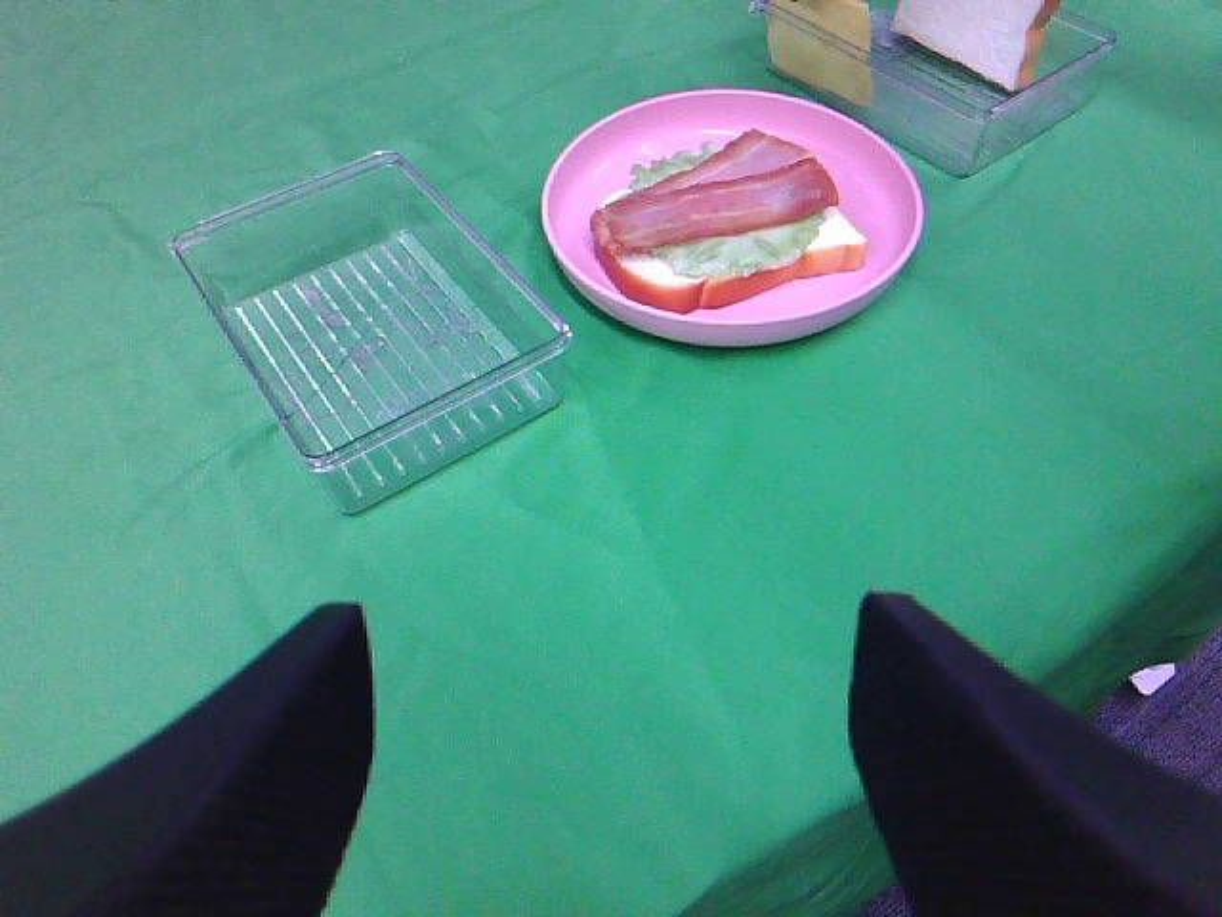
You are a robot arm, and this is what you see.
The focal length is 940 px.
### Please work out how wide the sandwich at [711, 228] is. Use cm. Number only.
13.8

